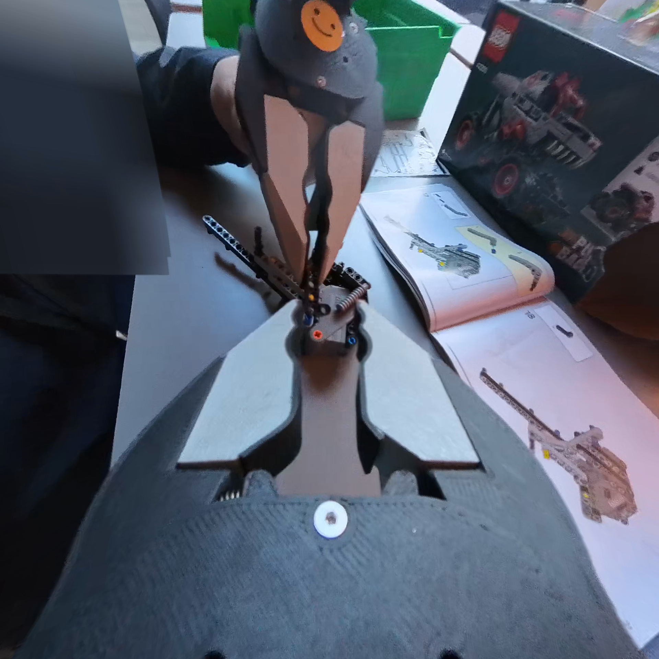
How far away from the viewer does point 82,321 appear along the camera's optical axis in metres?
0.21

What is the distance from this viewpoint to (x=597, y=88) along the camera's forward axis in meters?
0.21

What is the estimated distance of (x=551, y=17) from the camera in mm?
236

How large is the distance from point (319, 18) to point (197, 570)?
240 mm

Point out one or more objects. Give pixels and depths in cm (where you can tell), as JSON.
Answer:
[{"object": "green bin", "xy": [403, 60], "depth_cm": 35.1}, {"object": "open instruction booklet", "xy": [463, 267], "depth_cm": 24.3}, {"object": "lego assembly", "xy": [331, 303], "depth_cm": 19.9}, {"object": "lego box", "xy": [552, 142], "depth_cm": 24.2}, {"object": "grey table", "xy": [199, 321], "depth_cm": 22.2}, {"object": "metal spring", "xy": [351, 296]}]

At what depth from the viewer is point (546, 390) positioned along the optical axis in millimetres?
208

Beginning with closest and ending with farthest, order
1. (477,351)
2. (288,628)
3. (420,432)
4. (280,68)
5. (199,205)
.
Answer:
(288,628) → (420,432) → (280,68) → (477,351) → (199,205)

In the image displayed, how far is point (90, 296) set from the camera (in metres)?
0.22

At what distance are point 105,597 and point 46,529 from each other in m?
0.23

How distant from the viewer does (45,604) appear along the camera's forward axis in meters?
0.20

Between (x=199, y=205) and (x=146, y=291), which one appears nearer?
(x=146, y=291)

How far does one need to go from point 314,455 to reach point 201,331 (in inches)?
5.02

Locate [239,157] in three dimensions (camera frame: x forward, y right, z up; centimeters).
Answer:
(27.9, -9.1, 17.4)

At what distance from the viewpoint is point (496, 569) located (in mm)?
44

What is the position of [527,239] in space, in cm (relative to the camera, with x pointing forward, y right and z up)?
(28.5, 20.4, 9.3)

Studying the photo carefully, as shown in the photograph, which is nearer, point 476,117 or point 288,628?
point 288,628

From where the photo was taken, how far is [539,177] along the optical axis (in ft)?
0.85

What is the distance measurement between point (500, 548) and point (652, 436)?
0.831 feet
